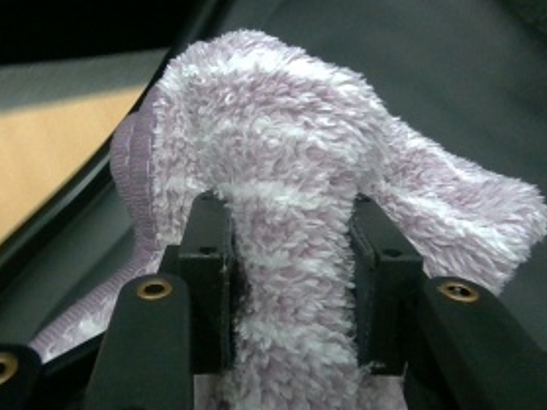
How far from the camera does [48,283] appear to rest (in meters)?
0.15

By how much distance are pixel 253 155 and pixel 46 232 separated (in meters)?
0.10

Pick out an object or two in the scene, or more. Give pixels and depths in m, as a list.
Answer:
- fluffy lilac-and-white striped cloth (295, 165): 0.093 m

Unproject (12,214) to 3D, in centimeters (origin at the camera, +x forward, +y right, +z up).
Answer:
(30.3, -19.5, -0.7)

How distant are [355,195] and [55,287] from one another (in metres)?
0.11

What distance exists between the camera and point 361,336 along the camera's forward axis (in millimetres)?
84

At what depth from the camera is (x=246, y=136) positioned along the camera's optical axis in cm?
9.6

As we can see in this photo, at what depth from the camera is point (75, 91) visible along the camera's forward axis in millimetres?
1168

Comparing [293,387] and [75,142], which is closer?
[293,387]

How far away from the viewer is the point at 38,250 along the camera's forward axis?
14.7cm

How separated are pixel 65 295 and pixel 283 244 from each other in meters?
0.10

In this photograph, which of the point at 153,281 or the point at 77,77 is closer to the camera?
the point at 153,281

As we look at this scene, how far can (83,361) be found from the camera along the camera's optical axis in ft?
0.20

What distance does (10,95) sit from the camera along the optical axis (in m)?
1.11

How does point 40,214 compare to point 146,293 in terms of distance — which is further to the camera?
point 40,214

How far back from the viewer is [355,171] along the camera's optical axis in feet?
0.31

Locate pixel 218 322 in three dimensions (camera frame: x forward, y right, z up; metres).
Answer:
(0.077, -0.010, -0.021)

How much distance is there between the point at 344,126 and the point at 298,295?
0.125 ft
